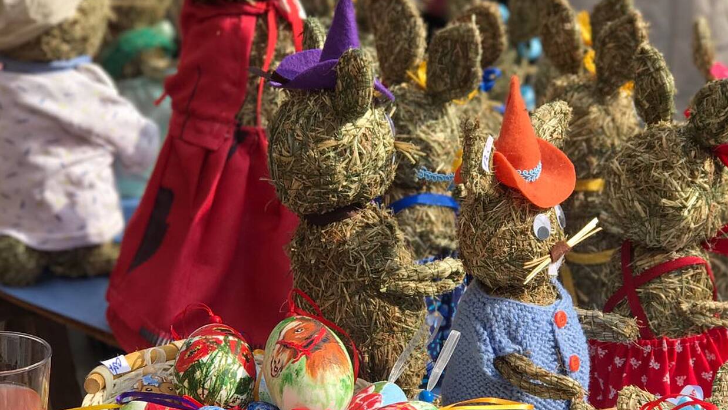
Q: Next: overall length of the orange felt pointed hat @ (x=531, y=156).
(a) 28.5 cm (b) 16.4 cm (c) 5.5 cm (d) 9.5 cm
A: (d)
